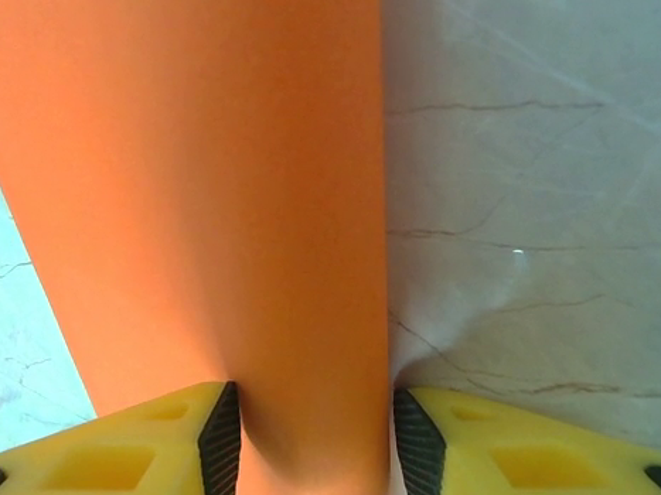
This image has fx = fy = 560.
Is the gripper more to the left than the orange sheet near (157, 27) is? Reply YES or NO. NO
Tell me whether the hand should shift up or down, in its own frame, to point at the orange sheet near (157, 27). up
